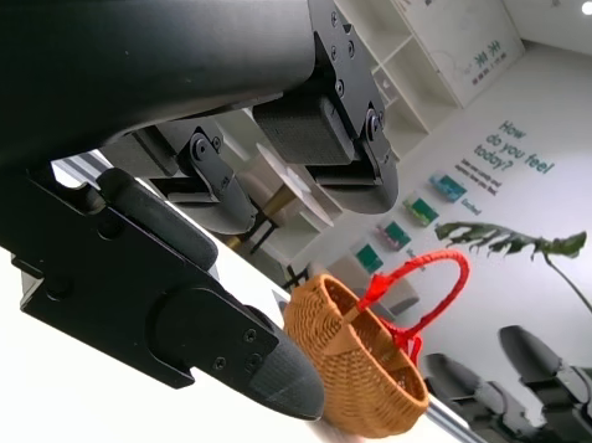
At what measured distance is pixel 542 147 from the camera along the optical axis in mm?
3428

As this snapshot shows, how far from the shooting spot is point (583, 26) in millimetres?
3326

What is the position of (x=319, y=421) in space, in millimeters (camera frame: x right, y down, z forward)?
(24, 204, 507)

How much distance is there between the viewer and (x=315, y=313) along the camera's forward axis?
495mm

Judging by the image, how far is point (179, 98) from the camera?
0.230 ft

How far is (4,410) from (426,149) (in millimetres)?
4208

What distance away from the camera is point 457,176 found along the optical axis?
12.502ft

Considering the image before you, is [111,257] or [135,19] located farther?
[111,257]

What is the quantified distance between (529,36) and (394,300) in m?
2.513

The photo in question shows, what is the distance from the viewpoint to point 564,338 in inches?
106.00

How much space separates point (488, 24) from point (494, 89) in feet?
1.746

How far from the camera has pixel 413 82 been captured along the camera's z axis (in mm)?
4240

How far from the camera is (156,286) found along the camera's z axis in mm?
93

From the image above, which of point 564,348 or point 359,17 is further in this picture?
point 359,17

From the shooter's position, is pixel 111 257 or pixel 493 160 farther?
pixel 493 160

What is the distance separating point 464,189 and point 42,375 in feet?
12.232

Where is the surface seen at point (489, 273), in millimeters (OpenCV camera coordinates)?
(1265, 340, 3181)

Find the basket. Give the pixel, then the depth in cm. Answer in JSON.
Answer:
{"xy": [354, 357], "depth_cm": 47.3}
